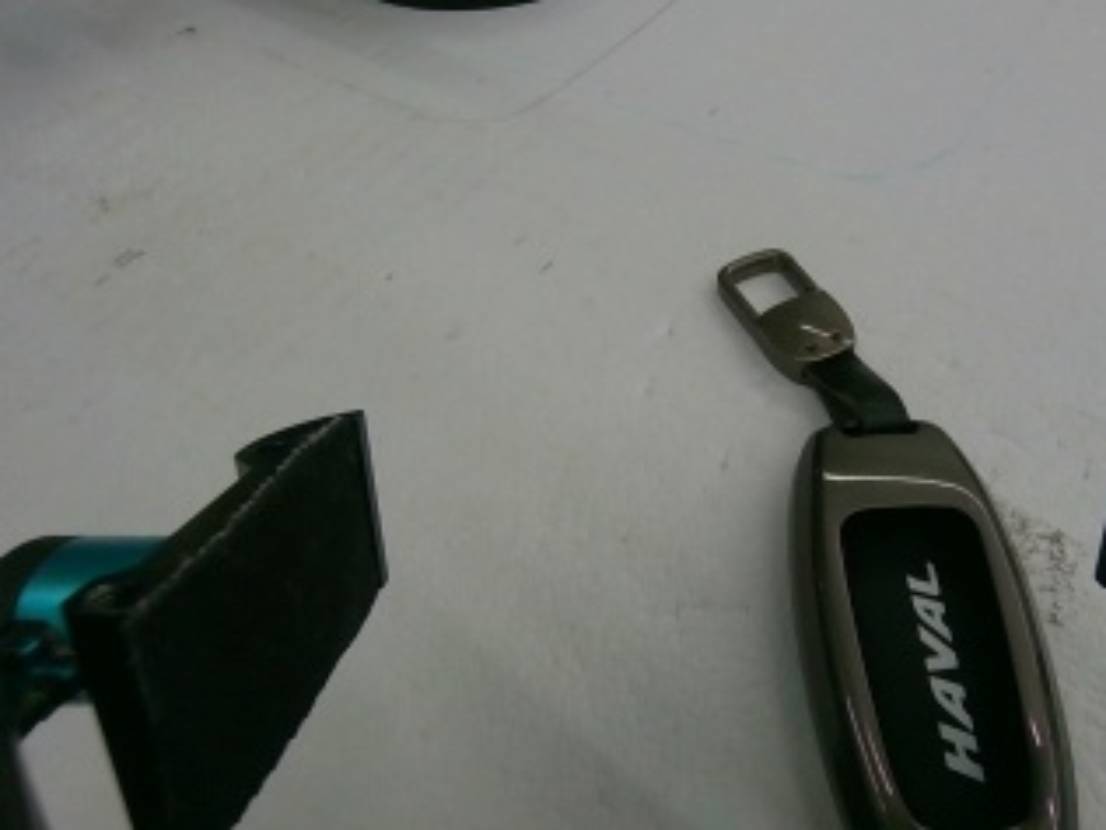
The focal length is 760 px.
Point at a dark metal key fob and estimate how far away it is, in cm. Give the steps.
Position in the image: (932, 698)
Edges: (796, 568), (997, 521)
Apparent size = √((997 - 796)² + (568 - 521)²) = 206 px
Real size ≈ 3.7 cm
Depth = focal length · real size / apparent size = 760 · 3.7 / 206 = 13.7 cm
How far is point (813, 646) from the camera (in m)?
0.131
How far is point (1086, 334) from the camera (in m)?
0.186
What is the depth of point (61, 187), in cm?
24.8
